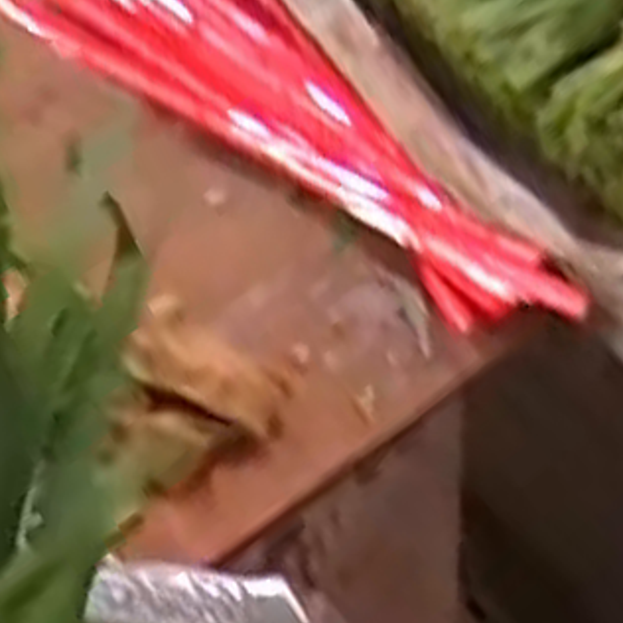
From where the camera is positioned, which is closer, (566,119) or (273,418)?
(273,418)

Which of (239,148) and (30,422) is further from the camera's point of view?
(239,148)

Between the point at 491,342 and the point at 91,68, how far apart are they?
0.802ft

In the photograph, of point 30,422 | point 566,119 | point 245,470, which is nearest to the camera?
point 30,422

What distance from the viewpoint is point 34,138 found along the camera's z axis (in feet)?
2.32

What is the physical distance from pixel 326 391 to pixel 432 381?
4.5cm

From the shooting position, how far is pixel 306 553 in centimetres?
63.4

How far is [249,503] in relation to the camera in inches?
23.18

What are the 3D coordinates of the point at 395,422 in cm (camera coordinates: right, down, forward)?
(3.5, 4.6, 60.7)

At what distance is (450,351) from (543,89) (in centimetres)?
13.9

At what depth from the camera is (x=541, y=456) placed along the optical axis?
0.77m

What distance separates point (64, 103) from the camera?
0.71 m

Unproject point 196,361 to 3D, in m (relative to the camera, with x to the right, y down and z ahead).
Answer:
(-0.047, 0.020, 0.598)

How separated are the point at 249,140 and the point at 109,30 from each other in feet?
0.33

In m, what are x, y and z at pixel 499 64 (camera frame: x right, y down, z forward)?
(0.089, -0.117, 0.680)

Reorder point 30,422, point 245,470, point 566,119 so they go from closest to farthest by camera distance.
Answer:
point 30,422
point 245,470
point 566,119

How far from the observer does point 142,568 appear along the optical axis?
549 millimetres

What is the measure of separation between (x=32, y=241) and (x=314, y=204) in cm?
13.3

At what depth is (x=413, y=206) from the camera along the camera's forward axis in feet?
2.12

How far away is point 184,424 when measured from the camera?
1.939 feet

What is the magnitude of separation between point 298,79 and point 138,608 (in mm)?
274

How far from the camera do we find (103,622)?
0.54 m
